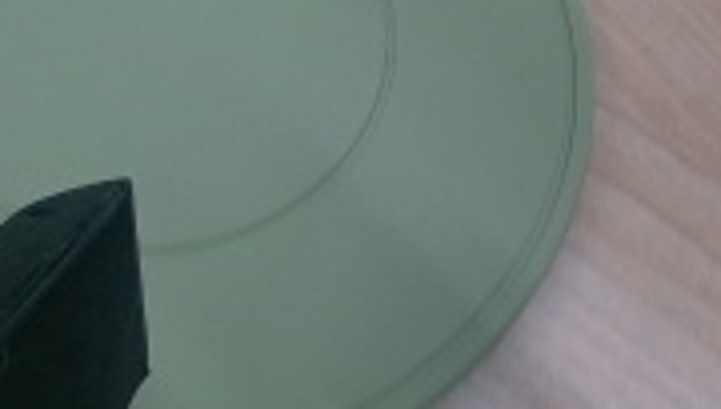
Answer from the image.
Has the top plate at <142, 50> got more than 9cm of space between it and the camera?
Yes
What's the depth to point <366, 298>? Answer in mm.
147mm
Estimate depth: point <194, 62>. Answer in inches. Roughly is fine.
6in
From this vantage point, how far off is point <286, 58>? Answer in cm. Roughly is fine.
16cm
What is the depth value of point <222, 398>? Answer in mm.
142mm
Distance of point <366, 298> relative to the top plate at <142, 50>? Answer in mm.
60mm
